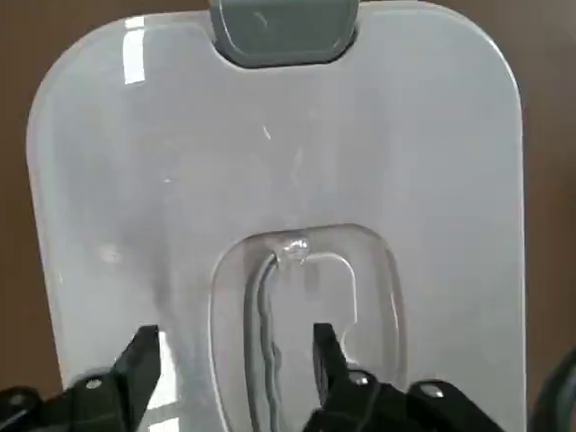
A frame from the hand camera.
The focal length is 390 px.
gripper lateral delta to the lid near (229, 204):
left by 0.6 centimeters
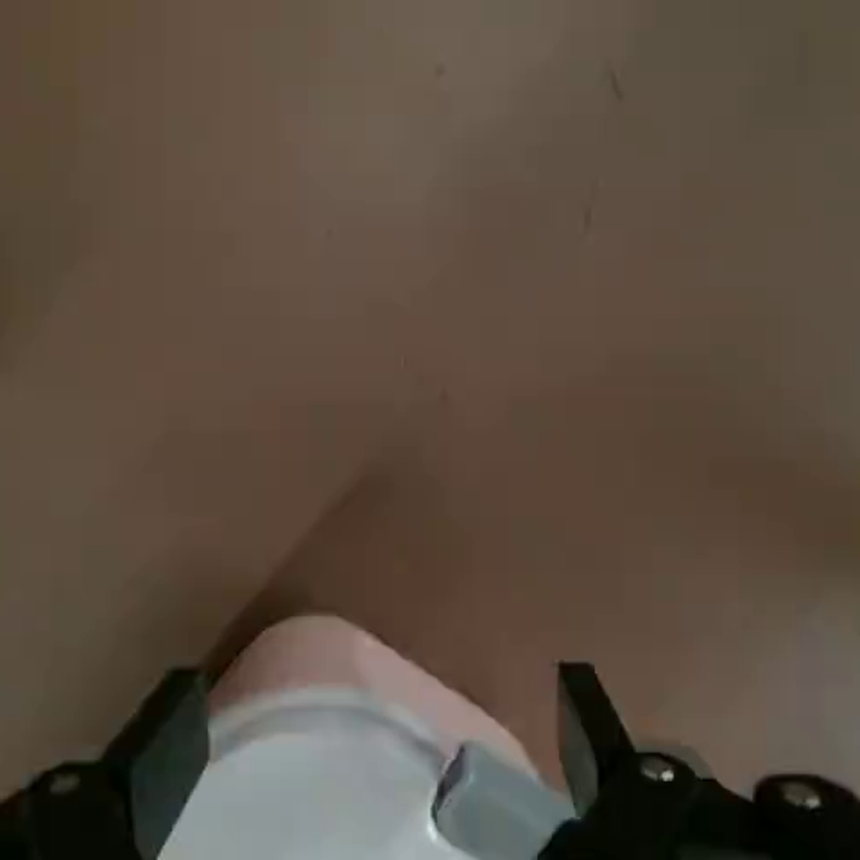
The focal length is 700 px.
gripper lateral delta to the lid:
left by 2.9 centimeters
